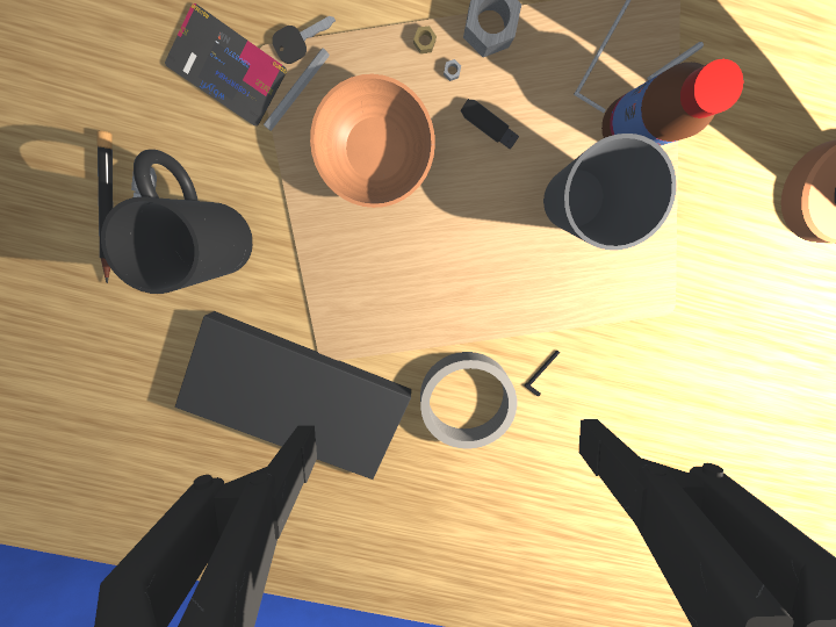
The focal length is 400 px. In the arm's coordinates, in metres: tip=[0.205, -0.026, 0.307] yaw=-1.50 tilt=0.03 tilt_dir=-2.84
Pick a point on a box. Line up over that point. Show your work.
Box: pixel (290, 394)
Going straight down, the gripper lands at: (426, 301)
Offset right in the image ≈ -0.130 m
Offset up in the image ≈ -0.082 m
Image right, in the arm's axes = (cos(yaw), sin(yaw)) = (cos(-1.50), sin(-1.50)) = (0.071, -0.997)
Image up, in the arm's axes = (-sin(yaw), cos(yaw)) = (0.997, 0.071)
Move = offset right × image right + offset up × image up = -0.130 × (0.071, -0.997) + (-0.082) × (0.997, 0.071) = (-0.091, 0.124) m
New position = tip + move = (0.205, -0.026) + (-0.091, 0.124) = (0.114, 0.098) m
Length of the move = √((-0.091)² + 0.124²) = 0.154 m
Lined up to begin with (within 0.02 m)? 0.154 ≥ 0.02, so no
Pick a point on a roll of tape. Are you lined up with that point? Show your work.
Roll of tape: pixel (477, 432)
Going straight down, the gripper lands at: (426, 301)
Offset right in the image ≈ 0.050 m
Offset up in the image ≈ -0.135 m
Image right, in the arm's axes = (cos(yaw), sin(yaw)) = (cos(-1.50), sin(-1.50)) = (0.071, -0.997)
Image up, in the arm's axes = (-sin(yaw), cos(yaw)) = (0.997, 0.071)
Move = offset right × image right + offset up × image up = 0.050 × (0.071, -0.997) + (-0.135) × (0.997, 0.071) = (-0.131, -0.059) m
New position = tip + move = (0.205, -0.026) + (-0.131, -0.059) = (0.074, -0.085) m
Length of the move = √((-0.131)² + (-0.059)²) = 0.144 m
Lined up (within 0.02 m)? 0.144 ≥ 0.02, so no
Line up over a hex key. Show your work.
Hex key: pixel (539, 373)
Going straight down, the gripper lands at: (426, 301)
Offset right in the image ≈ 0.111 m
Offset up in the image ≈ -0.075 m
Image right, in the arm's axes = (cos(yaw), sin(yaw)) = (cos(-1.50), sin(-1.50)) = (0.071, -0.997)
Image up, in the arm's axes = (-sin(yaw), cos(yaw)) = (0.997, 0.071)
Move = offset right × image right + offset up × image up = 0.111 × (0.071, -0.997) + (-0.075) × (0.997, 0.071) = (-0.067, -0.116) m
New position = tip + move = (0.205, -0.026) + (-0.067, -0.116) = (0.138, -0.142) m
Length of the move = √((-0.067)² + (-0.116)²) = 0.134 m
Lined up to begin with (within 0.02 m)? 0.134 ≥ 0.02, so no
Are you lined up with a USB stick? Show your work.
USB stick: pixel (489, 123)
Going straight down, the gripper lands at: (426, 301)
Offset right in the image ≈ 0.056 m
Offset up in the image ≈ 0.152 m
Image right, in the arm's axes = (cos(yaw), sin(yaw)) = (cos(-1.50), sin(-1.50)) = (0.071, -0.997)
Image up, in the arm's axes = (-sin(yaw), cos(yaw)) = (0.997, 0.071)
Move = offset right × image right + offset up × image up = 0.056 × (0.071, -0.997) + 0.152 × (0.997, 0.071) = (0.156, -0.045) m
New position = tip + move = (0.205, -0.026) + (0.156, -0.045) = (0.361, -0.071) m
Length of the move = √(0.156² + (-0.045)²) = 0.162 m
Lined up (within 0.02 m)? 0.162 ≥ 0.02, so no
